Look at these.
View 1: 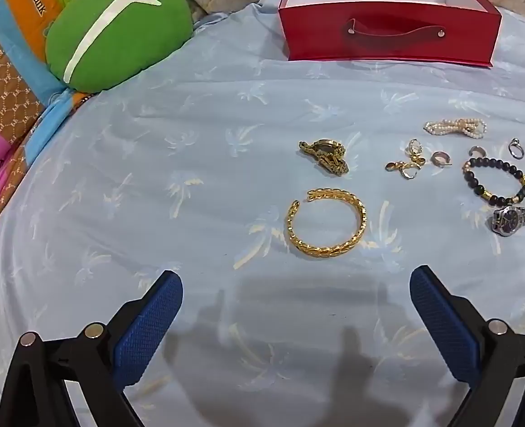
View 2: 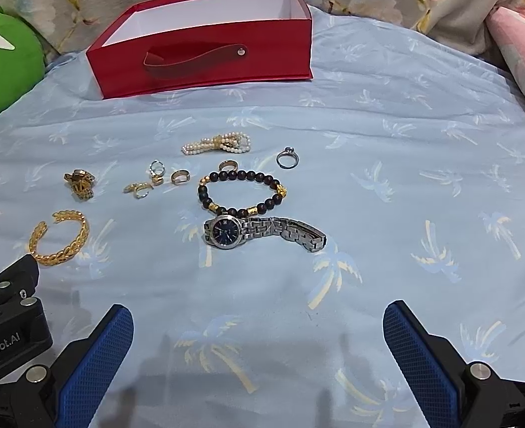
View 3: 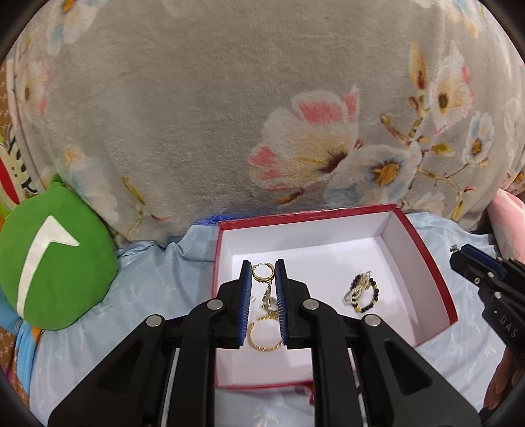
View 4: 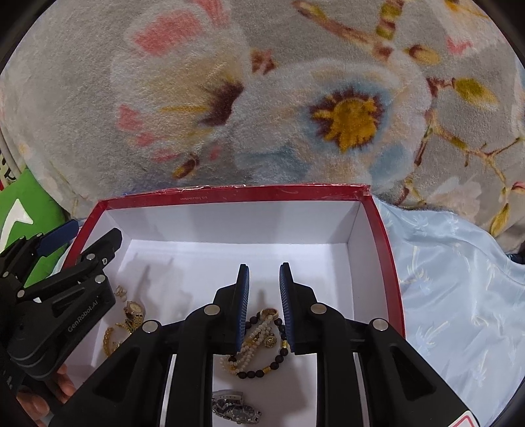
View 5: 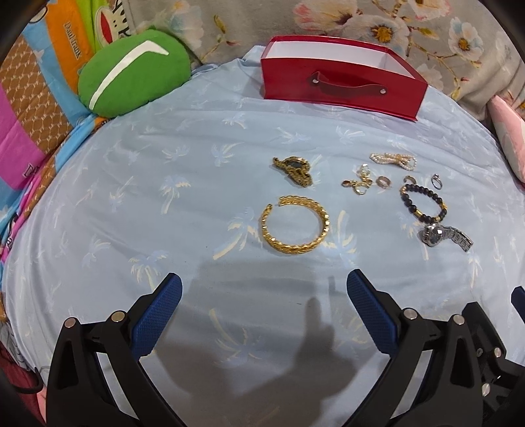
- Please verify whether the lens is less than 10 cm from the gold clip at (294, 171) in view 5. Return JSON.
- {"estimate": false}
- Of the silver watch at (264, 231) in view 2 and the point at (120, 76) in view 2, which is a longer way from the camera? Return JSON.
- {"estimate": "point at (120, 76) in view 2"}
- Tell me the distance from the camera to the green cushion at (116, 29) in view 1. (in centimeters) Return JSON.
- {"estimate_cm": 43.9}
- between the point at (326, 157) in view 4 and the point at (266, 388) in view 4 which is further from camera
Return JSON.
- {"estimate": "point at (326, 157) in view 4"}
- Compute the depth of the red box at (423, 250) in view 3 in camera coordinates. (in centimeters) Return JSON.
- {"estimate_cm": 24.7}
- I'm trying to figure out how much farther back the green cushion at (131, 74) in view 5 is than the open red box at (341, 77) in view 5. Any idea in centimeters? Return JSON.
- {"estimate_cm": 8.9}
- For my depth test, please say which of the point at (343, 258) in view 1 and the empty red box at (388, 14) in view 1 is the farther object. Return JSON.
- {"estimate": "empty red box at (388, 14) in view 1"}
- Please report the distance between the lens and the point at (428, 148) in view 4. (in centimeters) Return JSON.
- {"estimate_cm": 16.6}
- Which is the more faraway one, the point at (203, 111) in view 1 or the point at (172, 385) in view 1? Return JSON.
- {"estimate": "point at (203, 111) in view 1"}
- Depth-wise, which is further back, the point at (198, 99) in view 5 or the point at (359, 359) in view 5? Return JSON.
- {"estimate": "point at (198, 99) in view 5"}
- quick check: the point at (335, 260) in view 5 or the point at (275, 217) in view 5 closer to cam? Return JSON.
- {"estimate": "point at (335, 260) in view 5"}
